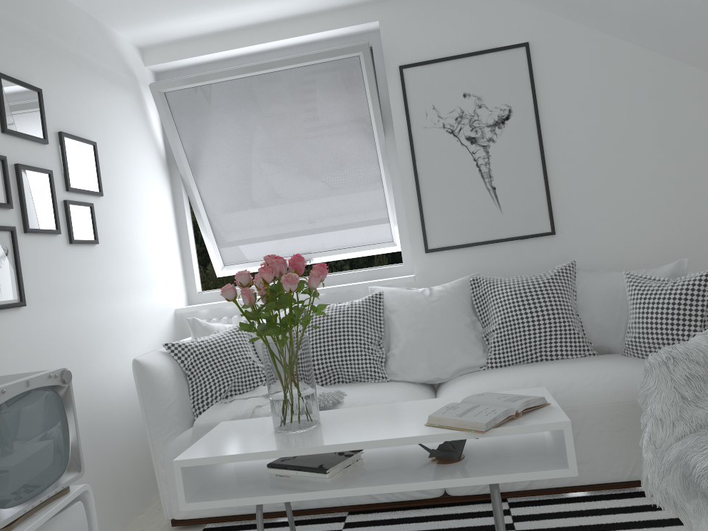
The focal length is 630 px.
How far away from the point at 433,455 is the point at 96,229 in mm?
1922

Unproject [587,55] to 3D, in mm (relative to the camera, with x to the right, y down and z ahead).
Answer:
(1275, -1143, 3458)

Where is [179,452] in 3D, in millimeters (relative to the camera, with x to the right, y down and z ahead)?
(-748, 800, 2701)

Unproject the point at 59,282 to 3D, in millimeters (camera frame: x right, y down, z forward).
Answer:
(-1239, 72, 2652)

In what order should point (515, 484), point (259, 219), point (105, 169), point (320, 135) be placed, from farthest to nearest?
point (259, 219)
point (320, 135)
point (105, 169)
point (515, 484)

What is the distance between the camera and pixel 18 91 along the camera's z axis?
2539 mm

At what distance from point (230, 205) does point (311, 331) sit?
49.9 inches

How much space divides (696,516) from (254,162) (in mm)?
3026

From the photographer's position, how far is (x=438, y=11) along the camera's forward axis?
3559 mm

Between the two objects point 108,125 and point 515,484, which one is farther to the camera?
point 108,125

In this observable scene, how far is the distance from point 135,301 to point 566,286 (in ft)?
7.12

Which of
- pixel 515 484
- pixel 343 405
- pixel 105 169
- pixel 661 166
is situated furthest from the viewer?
pixel 661 166

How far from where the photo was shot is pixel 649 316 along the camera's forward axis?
2.68 meters

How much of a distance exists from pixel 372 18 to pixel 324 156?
0.84 meters

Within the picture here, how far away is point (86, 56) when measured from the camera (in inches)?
123

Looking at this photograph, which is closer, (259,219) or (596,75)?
(596,75)

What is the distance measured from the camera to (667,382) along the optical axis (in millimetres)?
1768

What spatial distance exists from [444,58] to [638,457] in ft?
7.46

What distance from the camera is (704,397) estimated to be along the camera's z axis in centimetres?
175

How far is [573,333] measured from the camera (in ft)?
9.59

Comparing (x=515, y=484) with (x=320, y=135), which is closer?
(x=515, y=484)

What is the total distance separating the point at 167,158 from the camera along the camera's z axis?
394 cm

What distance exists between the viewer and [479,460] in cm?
198
